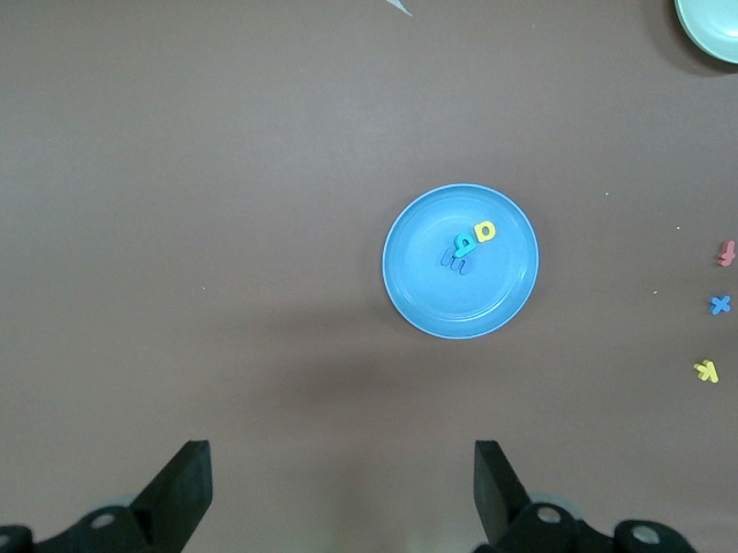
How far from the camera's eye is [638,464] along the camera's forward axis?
0.637 m

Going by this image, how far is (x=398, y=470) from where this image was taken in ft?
2.076

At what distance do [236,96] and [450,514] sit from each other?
0.639 m

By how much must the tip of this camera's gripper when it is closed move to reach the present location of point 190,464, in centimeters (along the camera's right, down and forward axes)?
(-4.4, -0.7, -3.1)

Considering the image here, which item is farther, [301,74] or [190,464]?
[301,74]

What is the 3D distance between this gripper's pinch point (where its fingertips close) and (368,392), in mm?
458

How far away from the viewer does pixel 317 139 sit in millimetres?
557

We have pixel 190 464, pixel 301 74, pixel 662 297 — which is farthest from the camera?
pixel 662 297

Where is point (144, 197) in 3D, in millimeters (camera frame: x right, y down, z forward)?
(-290, -107, 566)

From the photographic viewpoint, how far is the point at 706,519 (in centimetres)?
65.2

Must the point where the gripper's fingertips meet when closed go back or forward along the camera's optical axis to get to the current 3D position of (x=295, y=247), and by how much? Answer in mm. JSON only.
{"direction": "forward", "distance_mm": 415}

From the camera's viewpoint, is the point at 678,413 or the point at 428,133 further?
the point at 678,413

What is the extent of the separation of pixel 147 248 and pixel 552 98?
21.62 inches

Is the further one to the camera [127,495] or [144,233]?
[127,495]

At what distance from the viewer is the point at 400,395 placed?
24.20 inches

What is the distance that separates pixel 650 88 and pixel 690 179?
0.127 metres

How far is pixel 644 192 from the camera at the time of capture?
0.574 m

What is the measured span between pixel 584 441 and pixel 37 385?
2.507ft

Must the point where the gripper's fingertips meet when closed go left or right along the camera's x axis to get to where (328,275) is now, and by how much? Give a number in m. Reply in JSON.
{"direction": "left", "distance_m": 0.048}

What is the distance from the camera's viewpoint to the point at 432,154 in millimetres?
562

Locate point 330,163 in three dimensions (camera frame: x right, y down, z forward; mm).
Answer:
(-53, -149, 562)

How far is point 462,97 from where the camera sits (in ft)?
1.806

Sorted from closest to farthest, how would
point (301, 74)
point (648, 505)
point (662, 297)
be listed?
point (301, 74), point (662, 297), point (648, 505)

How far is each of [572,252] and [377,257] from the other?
0.257 m

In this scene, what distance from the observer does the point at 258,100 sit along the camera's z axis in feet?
1.797

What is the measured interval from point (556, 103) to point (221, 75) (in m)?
0.414

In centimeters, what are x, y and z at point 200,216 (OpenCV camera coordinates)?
(-22.1, -8.4, 57.1)
